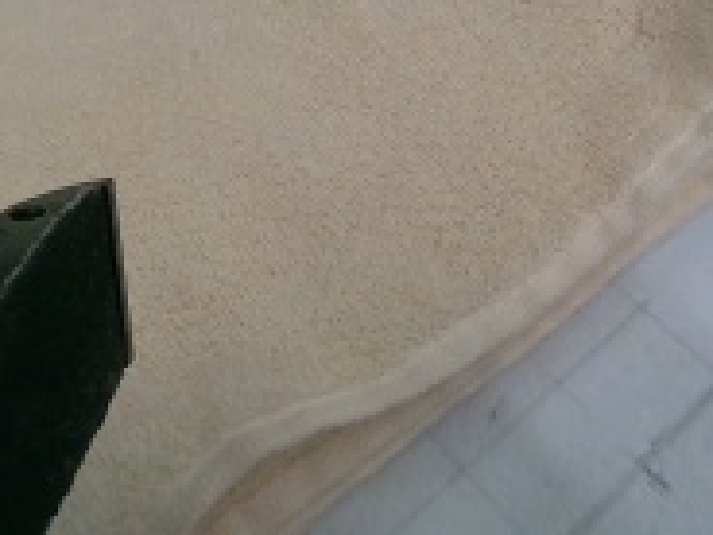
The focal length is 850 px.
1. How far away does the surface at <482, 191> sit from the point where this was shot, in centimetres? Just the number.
15.3
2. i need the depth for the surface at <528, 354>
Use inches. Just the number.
6.3
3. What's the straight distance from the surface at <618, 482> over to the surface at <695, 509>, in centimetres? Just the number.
1.3
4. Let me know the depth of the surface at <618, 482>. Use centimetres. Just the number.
14.7
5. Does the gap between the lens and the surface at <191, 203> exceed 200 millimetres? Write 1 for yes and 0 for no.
0
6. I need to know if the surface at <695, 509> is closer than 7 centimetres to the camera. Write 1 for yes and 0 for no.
0
